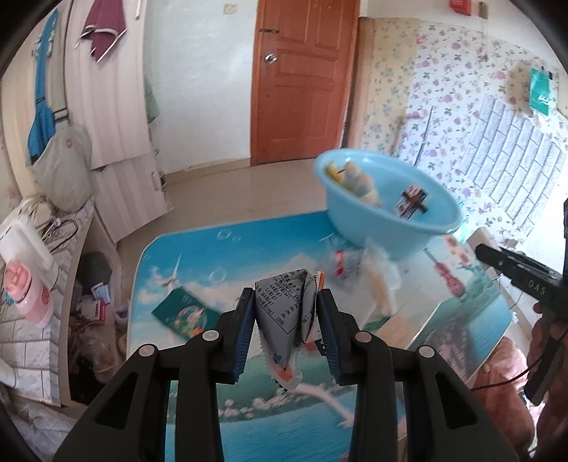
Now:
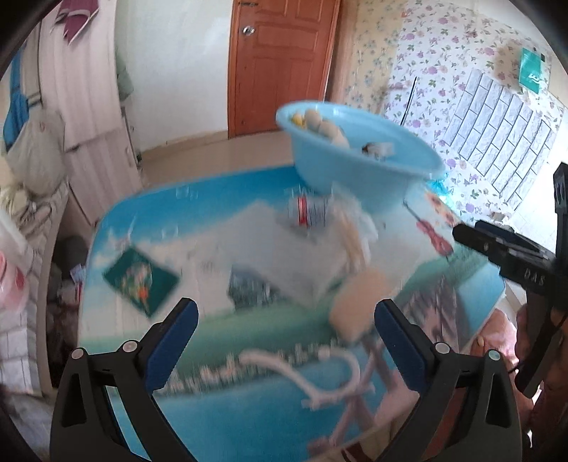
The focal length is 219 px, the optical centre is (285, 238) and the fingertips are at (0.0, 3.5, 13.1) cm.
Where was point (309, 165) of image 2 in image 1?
[343, 216]
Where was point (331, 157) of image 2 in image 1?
[365, 215]
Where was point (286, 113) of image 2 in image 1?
[322, 162]
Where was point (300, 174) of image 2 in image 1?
[333, 222]
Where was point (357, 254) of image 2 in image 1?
[384, 302]
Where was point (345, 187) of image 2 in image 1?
[376, 242]
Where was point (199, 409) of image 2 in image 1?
[251, 431]
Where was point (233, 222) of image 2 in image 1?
[276, 270]
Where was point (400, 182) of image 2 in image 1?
[423, 236]
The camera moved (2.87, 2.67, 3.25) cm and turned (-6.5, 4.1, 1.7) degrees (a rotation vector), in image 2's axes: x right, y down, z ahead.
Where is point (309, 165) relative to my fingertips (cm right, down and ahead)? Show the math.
Match in image 1: (343, 216)
Lens distortion: too large to triangulate
Depth ≈ 25.5 cm
Right of the camera ≈ 2.9 cm
Down from the camera ≈ -8.9 cm
Offset = (right, down, depth) − fingertips = (2.9, -8.9, 25.5) − (0.0, 3.5, 13.1) = (2.9, -12.4, 12.4) cm
Between the fingers? no
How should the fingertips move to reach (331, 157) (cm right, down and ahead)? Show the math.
Match in image 1: (365, 215)
Lens distortion: too large to triangulate
Depth ≈ 21.3 cm
Right of the camera ≈ 4.7 cm
Down from the camera ≈ -8.3 cm
Offset = (right, down, depth) − fingertips = (4.7, -8.3, 21.3) − (0.0, 3.5, 13.1) = (4.7, -11.8, 8.2) cm
Between the fingers? no
